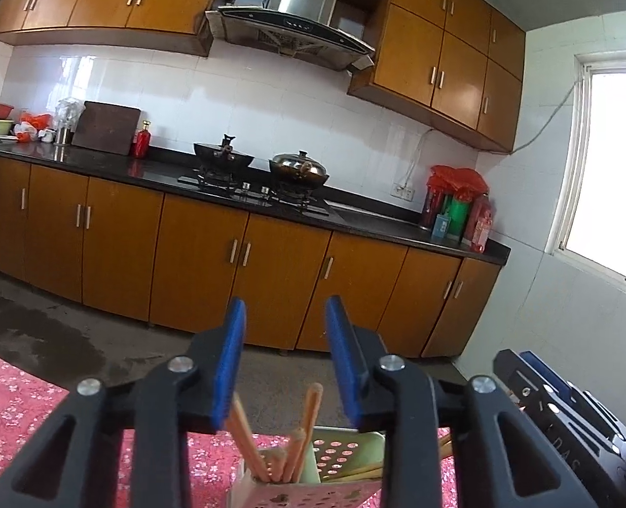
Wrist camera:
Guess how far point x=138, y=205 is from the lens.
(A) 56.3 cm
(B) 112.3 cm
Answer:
B
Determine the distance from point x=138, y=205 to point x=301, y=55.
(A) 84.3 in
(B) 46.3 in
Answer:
B
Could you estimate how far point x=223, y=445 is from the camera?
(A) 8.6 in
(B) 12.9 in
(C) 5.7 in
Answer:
B
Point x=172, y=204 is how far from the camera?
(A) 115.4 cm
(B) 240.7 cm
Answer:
A
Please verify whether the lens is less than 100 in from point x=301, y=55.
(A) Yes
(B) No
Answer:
A
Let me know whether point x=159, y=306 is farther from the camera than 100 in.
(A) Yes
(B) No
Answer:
B
